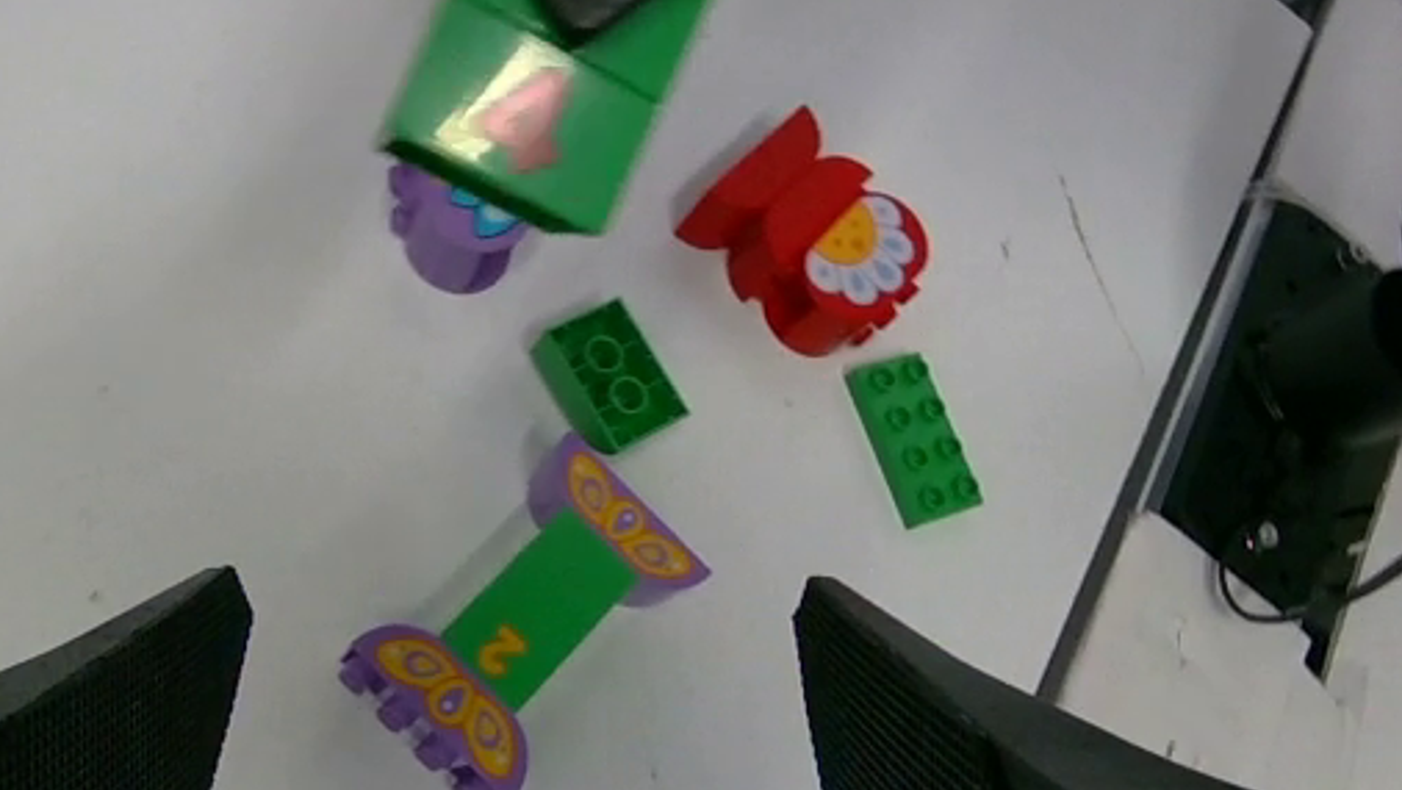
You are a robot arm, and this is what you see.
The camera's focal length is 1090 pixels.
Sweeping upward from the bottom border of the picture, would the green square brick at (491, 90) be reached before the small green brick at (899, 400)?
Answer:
no
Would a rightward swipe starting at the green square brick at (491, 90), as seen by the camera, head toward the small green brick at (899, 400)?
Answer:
yes
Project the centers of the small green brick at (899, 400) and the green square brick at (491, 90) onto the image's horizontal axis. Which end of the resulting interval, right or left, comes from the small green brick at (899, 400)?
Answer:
right
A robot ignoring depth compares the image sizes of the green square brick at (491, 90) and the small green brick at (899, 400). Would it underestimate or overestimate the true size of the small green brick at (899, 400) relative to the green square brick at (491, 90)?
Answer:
underestimate
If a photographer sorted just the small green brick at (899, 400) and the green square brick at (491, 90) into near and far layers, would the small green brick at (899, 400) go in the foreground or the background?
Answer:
the background
